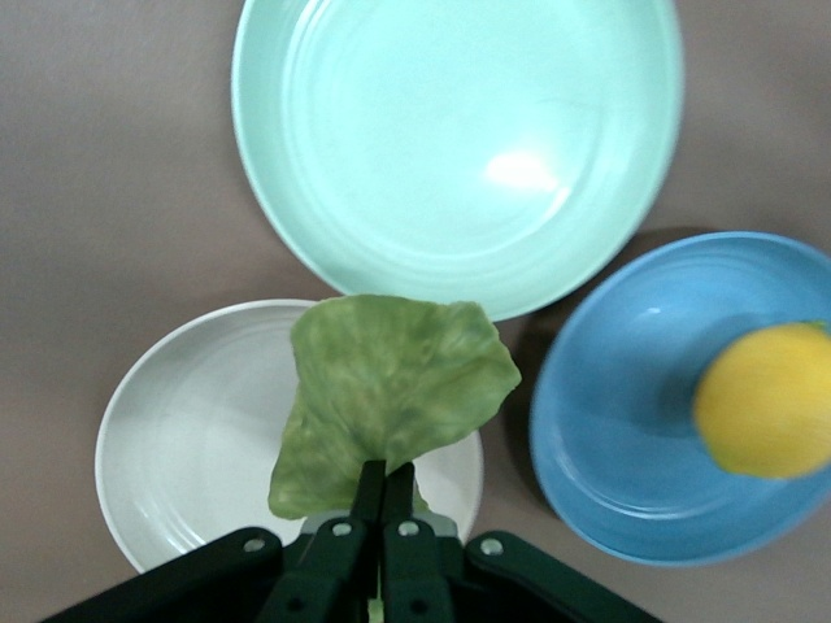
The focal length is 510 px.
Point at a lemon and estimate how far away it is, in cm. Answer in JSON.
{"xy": [762, 395], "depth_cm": 23.2}
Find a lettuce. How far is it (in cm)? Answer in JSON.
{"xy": [403, 375], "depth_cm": 15.2}
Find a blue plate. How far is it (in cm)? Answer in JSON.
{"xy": [627, 474], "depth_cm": 29.6}
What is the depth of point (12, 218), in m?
0.24
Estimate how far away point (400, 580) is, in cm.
9.2
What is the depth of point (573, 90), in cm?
23.9
